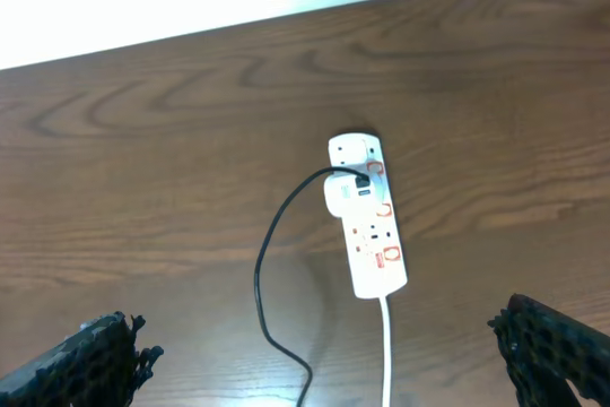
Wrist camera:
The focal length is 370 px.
Estimate the distance from the fingertips to the white adapter at (x=358, y=198).
Roughly 0.341 m.

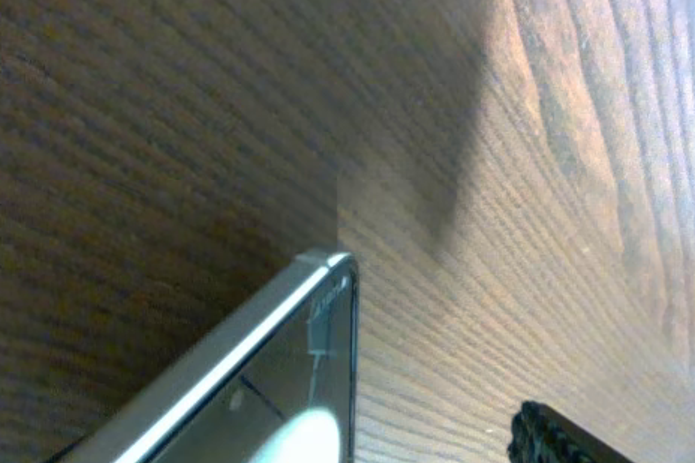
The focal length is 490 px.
Estimate the distance from the fingertips to the phone.
Roughly 0.022 m.

